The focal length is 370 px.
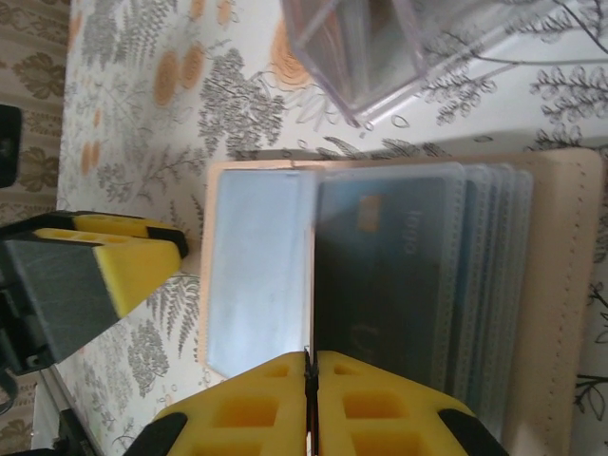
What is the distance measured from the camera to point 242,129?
7.57 inches

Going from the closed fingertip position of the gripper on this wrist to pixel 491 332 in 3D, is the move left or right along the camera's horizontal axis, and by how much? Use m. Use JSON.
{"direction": "right", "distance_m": 0.044}

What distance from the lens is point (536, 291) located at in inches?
3.67

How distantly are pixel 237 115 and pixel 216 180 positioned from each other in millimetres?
39

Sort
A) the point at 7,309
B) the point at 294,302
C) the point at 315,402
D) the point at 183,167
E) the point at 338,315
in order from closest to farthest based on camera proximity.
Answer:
the point at 315,402 → the point at 338,315 → the point at 294,302 → the point at 7,309 → the point at 183,167

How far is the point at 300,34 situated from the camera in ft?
0.30

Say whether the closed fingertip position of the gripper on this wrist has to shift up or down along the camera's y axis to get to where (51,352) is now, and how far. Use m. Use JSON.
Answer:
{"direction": "down", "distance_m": 0.021}

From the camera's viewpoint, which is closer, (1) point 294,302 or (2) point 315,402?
(2) point 315,402

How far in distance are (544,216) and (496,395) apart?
0.152 ft

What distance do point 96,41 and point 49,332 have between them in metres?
0.38

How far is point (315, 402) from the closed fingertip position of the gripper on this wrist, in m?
0.02

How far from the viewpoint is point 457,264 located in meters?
0.09

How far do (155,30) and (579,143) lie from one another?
0.30 m

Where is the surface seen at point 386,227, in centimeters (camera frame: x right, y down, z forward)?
(2.2, 0.0, 10.5)

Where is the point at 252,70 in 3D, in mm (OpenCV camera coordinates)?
(-28, -80, 189)

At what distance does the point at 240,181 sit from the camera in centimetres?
16.8

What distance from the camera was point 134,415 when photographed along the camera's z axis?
0.28 metres

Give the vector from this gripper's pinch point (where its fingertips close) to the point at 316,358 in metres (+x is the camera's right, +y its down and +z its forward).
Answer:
(0.001, -0.006, -0.010)

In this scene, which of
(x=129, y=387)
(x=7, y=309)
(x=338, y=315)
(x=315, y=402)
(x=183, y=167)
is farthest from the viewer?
(x=129, y=387)

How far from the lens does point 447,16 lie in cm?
11.2

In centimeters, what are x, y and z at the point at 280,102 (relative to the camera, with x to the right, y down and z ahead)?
(-1.2, -5.8, 17.1)

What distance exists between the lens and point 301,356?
85 millimetres

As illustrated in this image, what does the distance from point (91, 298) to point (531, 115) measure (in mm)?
180

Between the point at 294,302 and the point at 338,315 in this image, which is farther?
the point at 294,302

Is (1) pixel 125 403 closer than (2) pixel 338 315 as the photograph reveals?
No

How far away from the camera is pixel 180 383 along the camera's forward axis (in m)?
0.23

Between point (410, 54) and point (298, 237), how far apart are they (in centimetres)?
7.4
